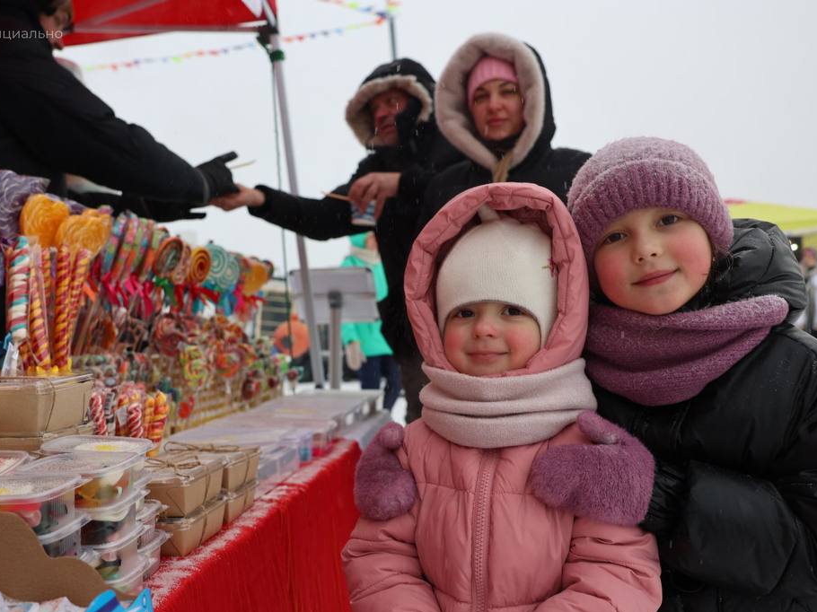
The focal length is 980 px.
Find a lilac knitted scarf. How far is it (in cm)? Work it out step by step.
Pixel: (674, 347)
Endpoints: (589, 365), (784, 317)
Apparent size = sqrt((784 - 589)^2 + (365 - 317)^2) = 201 px
Physical size: about 23.4 cm
Distance = focal length * physical size / apparent size = 980 * 23.4 / 201 = 114.1 cm
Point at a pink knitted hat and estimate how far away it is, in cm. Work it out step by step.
Pixel: (645, 188)
Endpoints: (572, 187), (717, 191)
Apparent size = sqrt((717 - 572)^2 + (191 - 187)^2) = 145 px
Physical size: about 17.3 cm
Distance = focal length * physical size / apparent size = 980 * 17.3 / 145 = 116.9 cm
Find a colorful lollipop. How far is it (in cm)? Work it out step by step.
Pixel: (63, 310)
Endpoints: (61, 371), (64, 245)
Apparent size = sqrt((64 - 61)^2 + (371 - 245)^2) = 126 px
Physical size: about 19.4 cm
Distance = focal length * physical size / apparent size = 980 * 19.4 / 126 = 150.9 cm
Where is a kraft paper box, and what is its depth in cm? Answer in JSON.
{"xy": [8, 405], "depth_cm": 125.7}
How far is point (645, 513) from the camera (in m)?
1.086
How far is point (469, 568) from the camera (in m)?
1.145
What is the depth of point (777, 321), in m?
1.129
